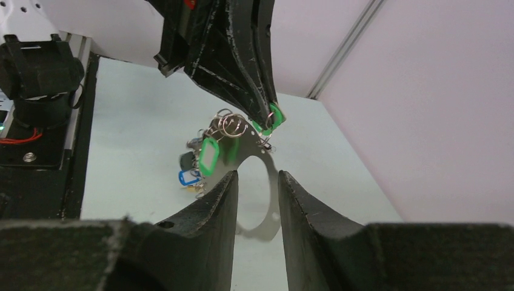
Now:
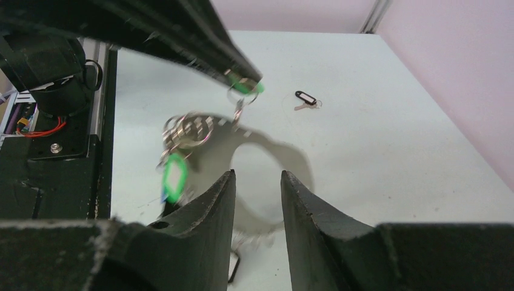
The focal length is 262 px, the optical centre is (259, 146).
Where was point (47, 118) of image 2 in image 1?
[22, 128]
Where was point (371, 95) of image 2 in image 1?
[314, 148]
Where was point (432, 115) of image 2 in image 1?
[358, 169]
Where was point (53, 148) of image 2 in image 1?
[26, 157]
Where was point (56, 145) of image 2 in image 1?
[30, 154]
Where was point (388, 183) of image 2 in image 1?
hidden
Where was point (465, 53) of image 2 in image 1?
[380, 125]
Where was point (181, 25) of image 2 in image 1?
moved
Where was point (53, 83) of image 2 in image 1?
[46, 96]
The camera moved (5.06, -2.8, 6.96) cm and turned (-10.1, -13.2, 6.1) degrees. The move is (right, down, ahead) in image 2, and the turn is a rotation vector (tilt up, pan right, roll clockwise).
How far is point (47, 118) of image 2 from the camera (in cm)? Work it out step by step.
Match in image 1: (22, 128)
Lens distortion: small
Without the rotation = (22, 128) rotated by (10.1, 13.2, -6.1) degrees = (108, 106)
Disparity in x = 108 − 47 = 61 px
Pixels from centre = 108 − 259 = -151 px
Depth = (focal length × move right − pixels from centre × move ahead) ÷ disparity = (262 × 5.06 − (-151) × 6.96) ÷ 61 = (1325.72 − (-1050.96)) ÷ 61 = 2376.68 ÷ 61 = 39.0 cm
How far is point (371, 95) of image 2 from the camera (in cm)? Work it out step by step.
Match in image 1: (314, 148)
Lens distortion: small
Without the rotation = (314, 148) rotated by (10.1, 13.2, -6.1) degrees = (380, 90)
Disparity in x = 380 − 371 = 9 px, too small to triangulate
Estimated depth ≈ 59.2 cm
